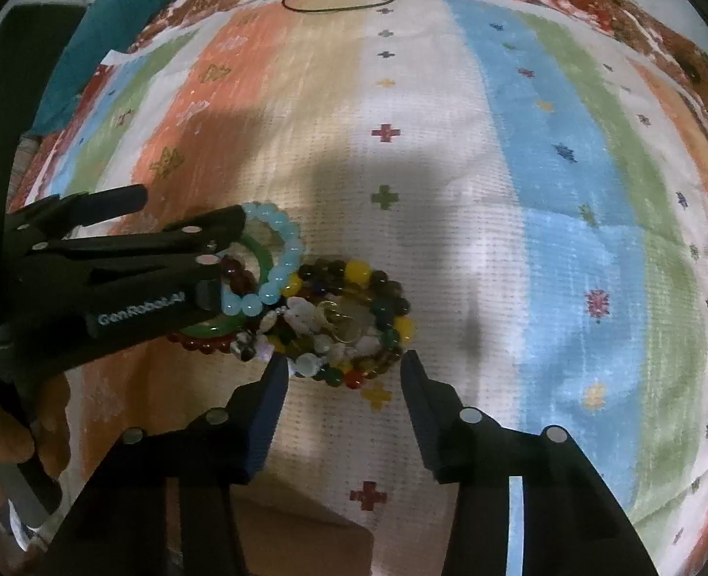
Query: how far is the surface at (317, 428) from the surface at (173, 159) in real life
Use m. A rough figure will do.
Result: Approximately 0.24 meters.
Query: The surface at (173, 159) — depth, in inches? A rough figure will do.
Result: Approximately 8 inches.
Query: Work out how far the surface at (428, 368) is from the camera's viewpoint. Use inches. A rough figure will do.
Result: Maybe 6 inches.
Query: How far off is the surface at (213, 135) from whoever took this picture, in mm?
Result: Its depth is about 210 millimeters.
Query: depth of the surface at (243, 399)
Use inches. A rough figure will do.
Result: I'd say 3 inches.
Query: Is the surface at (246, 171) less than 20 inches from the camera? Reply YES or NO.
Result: YES
